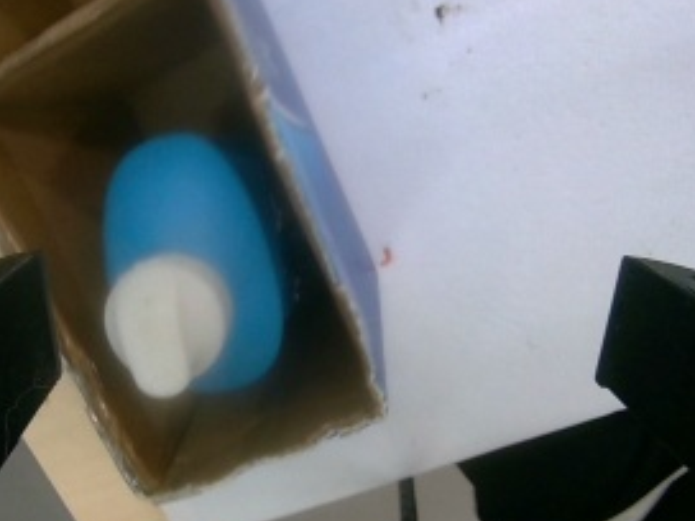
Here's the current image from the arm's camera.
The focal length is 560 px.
Query: Please estimate how far the bottle near (x=192, y=274) lies from the spot at pixel (x=376, y=3). Use m. Number only.
Result: 0.219
Query: Please estimate how far the spot at pixel (x=376, y=246) lies from the spot at pixel (x=90, y=31). Use m. Number only.
Result: 0.207
Query: Please estimate how far the spot at pixel (x=144, y=269) lies from the spot at pixel (x=106, y=466). Use m. Number only.
Result: 0.335
Query: Please estimate how far the spot at pixel (x=588, y=39) lies from the spot at pixel (x=144, y=118). Use m. Number only.
Result: 0.244
Query: Estimate depth: the spot at pixel (x=376, y=3). Use m. Number only.
Result: 0.297
Query: What's the range from the camera to the bottle near (x=192, y=274)? Use m. Number only.
Result: 0.138
Query: farther from camera: the spot at pixel (x=588, y=39) than the spot at pixel (x=90, y=31)?
Result: Yep
Query: Estimate the distance between the camera and the spot at pixel (x=144, y=118). Use m. Number only.
Result: 0.309
